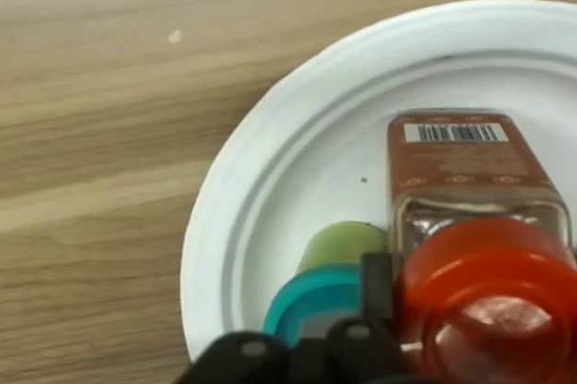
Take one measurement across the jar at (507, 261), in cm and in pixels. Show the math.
True size ≈ 3.6 cm
Opposite edges: (399, 270), (574, 256)
Apparent size = √((574 − 399)² + (270 − 256)²) = 176 px
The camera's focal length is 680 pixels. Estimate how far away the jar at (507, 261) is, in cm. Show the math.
Depth = focal length × true size / apparent size = 680 × 3.6 / 176 = 13.9 cm
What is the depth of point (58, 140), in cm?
24.3
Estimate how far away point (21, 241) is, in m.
0.256
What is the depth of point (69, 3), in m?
0.227
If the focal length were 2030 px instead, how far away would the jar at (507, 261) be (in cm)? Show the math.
Depth = focal length × true size / apparent size = 2030 × 3.6 / 176 = 41.5 cm
